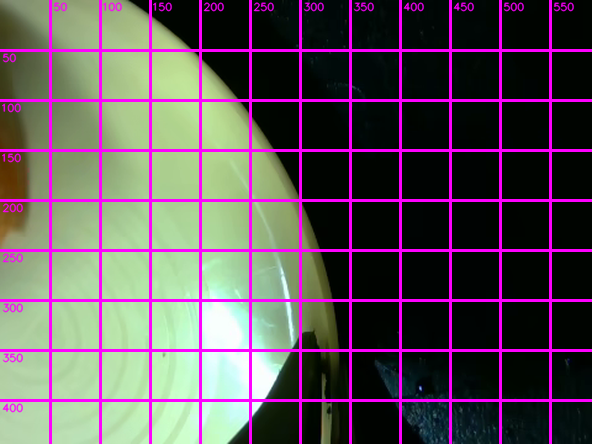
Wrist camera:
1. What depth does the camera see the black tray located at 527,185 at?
Approx. 0.087 metres
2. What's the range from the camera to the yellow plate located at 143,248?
Approx. 0.110 metres
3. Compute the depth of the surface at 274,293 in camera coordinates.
Approx. 0.102 metres
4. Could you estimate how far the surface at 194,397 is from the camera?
Approx. 0.114 metres
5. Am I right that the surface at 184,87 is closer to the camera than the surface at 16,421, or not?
Yes
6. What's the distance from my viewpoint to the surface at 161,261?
Approx. 0.109 metres
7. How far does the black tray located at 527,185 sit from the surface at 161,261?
Approx. 0.093 metres
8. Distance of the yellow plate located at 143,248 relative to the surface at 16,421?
Approx. 0.075 metres
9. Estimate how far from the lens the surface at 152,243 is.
Approx. 0.109 metres
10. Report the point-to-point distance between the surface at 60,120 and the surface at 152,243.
Approx. 0.040 metres
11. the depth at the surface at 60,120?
Approx. 0.109 metres
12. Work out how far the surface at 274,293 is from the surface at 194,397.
Approx. 0.041 metres
